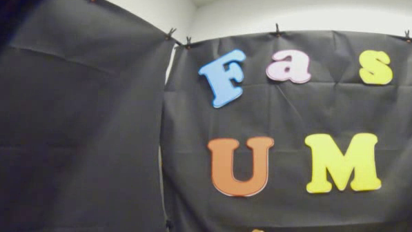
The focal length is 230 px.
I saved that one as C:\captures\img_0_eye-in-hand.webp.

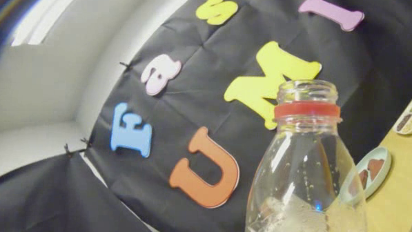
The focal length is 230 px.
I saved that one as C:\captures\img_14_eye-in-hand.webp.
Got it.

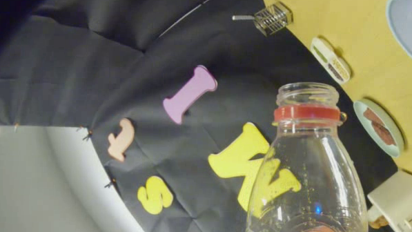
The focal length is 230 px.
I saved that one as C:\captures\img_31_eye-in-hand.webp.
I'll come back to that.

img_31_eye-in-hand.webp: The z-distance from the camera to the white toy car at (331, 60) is 55.2 cm.
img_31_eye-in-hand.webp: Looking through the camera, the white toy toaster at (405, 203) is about 33.7 cm away.
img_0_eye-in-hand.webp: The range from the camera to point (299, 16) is 121.3 cm.
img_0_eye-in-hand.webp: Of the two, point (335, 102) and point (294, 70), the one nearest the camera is point (335, 102).
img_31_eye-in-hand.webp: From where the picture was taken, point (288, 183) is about 8.3 cm away.
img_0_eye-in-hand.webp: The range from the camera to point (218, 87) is 118.1 cm.
